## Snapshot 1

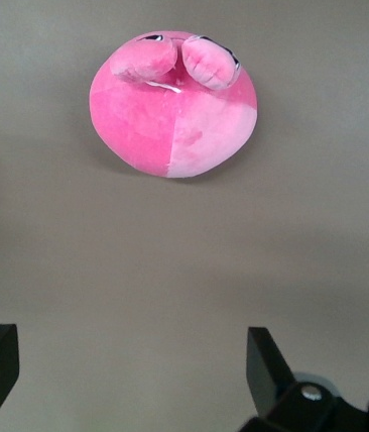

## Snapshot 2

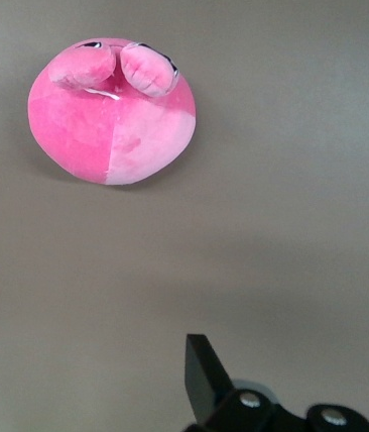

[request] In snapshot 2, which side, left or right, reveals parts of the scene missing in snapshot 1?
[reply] Right
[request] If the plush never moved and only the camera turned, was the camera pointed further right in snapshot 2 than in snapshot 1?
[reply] Yes
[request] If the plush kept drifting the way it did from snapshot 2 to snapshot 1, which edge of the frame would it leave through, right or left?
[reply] Right
